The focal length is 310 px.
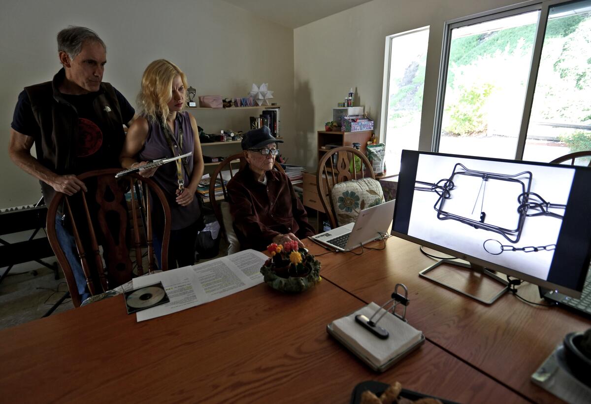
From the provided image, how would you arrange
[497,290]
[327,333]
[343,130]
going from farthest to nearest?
[343,130] > [497,290] > [327,333]

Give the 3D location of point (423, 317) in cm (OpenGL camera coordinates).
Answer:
(37, -33, -88)

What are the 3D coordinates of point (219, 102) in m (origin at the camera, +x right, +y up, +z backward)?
(-0.76, 1.01, -3.09)

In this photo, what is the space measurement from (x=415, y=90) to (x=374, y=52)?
0.57 m

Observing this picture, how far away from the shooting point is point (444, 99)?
2654 mm

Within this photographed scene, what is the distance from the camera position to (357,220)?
1.19m

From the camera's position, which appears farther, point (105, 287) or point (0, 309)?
point (0, 309)

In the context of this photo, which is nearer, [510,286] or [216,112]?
[510,286]

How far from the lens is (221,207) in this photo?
5.39 ft

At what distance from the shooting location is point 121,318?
0.89m

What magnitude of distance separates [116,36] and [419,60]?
2.73 meters

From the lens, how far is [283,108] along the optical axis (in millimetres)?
3902

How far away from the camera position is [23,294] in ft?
8.04

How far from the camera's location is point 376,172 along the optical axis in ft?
9.91

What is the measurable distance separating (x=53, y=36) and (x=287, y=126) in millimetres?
2407

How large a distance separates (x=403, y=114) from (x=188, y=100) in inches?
82.8

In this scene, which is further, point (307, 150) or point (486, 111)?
point (307, 150)

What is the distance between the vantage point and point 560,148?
217cm

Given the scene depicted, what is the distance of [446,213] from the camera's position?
106cm

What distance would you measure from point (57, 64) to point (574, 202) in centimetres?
346

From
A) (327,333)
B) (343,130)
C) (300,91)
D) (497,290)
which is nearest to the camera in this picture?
(327,333)

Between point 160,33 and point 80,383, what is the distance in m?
3.13

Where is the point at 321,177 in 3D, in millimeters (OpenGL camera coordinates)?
(157, 151, -1862)
